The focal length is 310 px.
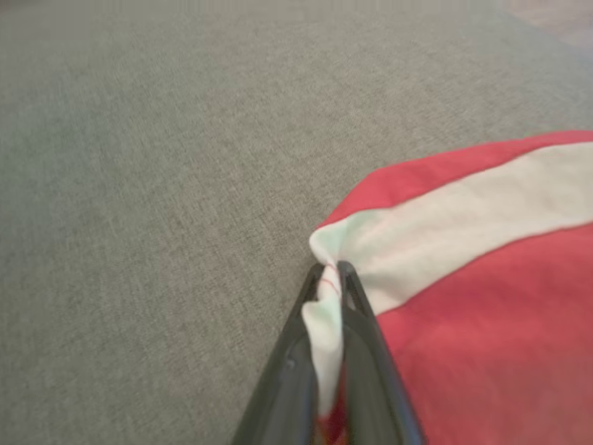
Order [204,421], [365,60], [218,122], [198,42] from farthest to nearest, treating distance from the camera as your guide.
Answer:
[198,42], [365,60], [218,122], [204,421]

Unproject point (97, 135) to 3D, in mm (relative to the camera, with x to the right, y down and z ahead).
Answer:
(-100, -44, 166)

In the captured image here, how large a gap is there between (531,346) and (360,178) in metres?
0.087

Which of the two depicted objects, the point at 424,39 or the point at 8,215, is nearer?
the point at 8,215

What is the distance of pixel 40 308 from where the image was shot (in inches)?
4.64

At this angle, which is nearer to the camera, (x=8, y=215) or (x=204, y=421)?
(x=204, y=421)

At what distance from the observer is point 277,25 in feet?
0.693

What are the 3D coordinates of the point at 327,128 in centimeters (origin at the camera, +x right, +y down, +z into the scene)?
(1.5, -4.5, 15.0)

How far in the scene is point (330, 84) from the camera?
0.170 meters

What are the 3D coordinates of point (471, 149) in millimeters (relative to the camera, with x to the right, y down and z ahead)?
(79, -33, 134)

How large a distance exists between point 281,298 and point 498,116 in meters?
0.141

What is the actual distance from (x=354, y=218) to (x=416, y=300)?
38 mm

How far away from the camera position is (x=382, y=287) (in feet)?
0.335

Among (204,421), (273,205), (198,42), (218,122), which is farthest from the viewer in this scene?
(198,42)

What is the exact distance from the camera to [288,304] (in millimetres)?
104

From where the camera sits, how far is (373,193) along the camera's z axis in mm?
124

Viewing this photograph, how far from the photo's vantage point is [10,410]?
100 mm

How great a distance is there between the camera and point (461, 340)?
0.090m

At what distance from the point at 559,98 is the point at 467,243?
12.4 cm

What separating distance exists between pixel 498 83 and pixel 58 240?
0.759ft

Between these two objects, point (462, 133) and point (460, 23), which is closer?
point (462, 133)

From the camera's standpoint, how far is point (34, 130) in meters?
0.176

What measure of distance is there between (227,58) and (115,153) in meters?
0.086
